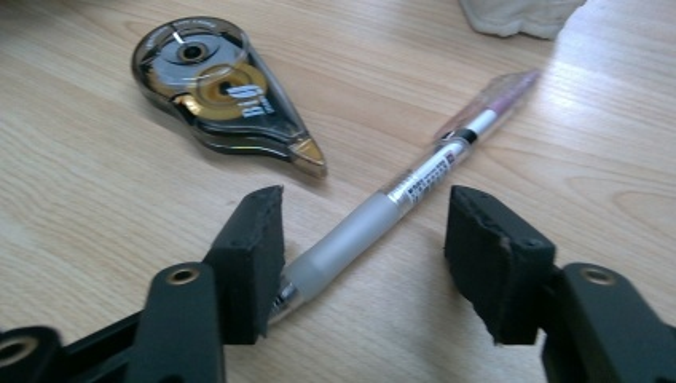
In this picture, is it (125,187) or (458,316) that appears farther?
(125,187)

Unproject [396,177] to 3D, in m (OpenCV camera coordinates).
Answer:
(0.020, -0.004, 0.118)

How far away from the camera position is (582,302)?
56 mm

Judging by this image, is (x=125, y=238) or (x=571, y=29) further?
(x=571, y=29)

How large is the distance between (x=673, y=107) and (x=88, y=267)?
0.229 meters

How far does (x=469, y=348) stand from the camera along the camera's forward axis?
0.093 m

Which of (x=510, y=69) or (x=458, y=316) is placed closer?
(x=458, y=316)

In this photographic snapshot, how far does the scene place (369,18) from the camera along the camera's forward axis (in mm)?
182

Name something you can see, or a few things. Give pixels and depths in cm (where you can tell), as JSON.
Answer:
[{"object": "clear pen", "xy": [413, 187]}, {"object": "correction tape roller", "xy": [219, 85], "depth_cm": 13.1}]

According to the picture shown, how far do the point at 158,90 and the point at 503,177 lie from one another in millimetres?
134

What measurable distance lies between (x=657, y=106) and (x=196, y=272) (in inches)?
7.36

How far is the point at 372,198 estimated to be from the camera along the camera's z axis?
0.370ft

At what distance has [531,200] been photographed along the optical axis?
0.119 metres

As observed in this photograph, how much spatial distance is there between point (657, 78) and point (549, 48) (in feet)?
0.152

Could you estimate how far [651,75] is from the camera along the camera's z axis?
0.156m

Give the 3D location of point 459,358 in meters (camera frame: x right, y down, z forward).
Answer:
(0.033, 0.045, 0.092)

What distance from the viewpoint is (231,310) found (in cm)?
6.7

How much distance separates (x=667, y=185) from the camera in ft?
0.402
